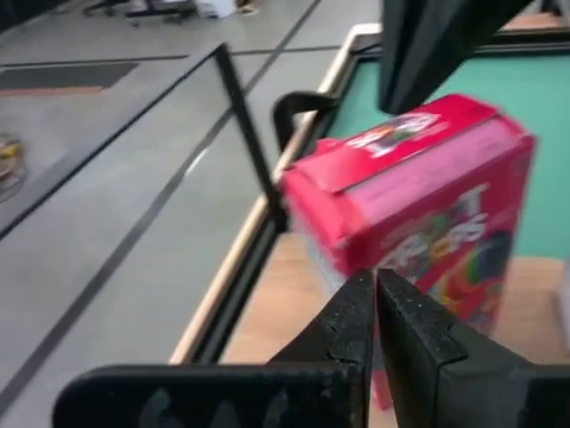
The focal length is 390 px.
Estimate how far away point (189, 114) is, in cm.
234.7
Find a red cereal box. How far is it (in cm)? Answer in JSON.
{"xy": [403, 192], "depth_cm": 10.8}
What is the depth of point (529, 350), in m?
0.193
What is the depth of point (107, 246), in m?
1.628
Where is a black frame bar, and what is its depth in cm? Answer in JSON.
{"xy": [530, 42], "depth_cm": 50.7}
